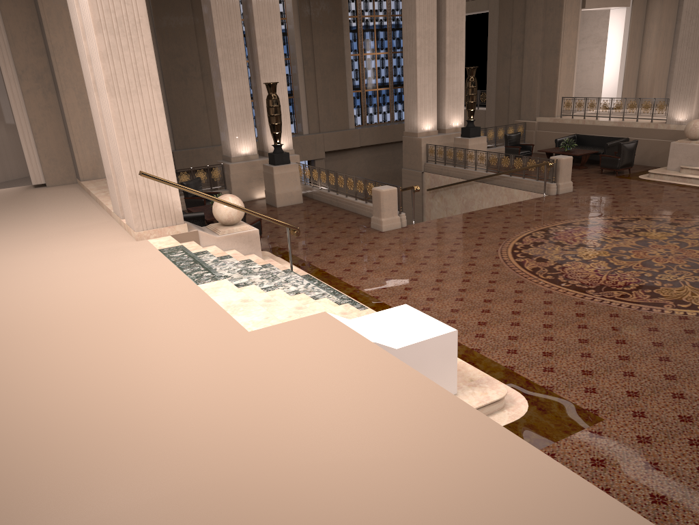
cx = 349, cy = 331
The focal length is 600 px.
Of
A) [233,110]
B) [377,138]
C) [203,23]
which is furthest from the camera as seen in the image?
[377,138]

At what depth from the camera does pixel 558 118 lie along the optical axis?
18938 millimetres

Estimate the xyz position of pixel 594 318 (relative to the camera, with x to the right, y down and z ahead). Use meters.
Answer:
(3.04, -0.17, 7.48)

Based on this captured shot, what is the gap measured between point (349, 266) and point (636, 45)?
1733 centimetres

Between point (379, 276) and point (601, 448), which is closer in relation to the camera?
point (601, 448)

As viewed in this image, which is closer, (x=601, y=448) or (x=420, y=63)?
(x=601, y=448)

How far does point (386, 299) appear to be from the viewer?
8.50 m

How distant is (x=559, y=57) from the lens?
18612mm

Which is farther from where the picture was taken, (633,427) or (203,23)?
(203,23)

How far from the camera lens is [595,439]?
5164 mm

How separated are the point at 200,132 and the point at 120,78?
14.1m

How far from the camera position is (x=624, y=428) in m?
5.29

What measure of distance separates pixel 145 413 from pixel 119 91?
5434mm

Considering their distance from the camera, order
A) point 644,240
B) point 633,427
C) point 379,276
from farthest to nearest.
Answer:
point 644,240 → point 379,276 → point 633,427

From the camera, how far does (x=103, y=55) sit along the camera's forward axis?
7.58 metres

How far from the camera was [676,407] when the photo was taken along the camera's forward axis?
18.2 feet

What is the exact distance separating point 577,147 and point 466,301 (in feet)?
38.8

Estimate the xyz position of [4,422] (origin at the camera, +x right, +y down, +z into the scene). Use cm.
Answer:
(-237, 63, 414)

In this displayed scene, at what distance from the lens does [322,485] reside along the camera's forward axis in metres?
3.30

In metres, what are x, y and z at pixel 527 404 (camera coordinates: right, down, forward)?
(1.70, 0.69, 5.75)

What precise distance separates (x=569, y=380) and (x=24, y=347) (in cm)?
518

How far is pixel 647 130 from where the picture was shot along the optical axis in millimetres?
16434

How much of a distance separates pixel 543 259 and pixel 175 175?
5.84 m
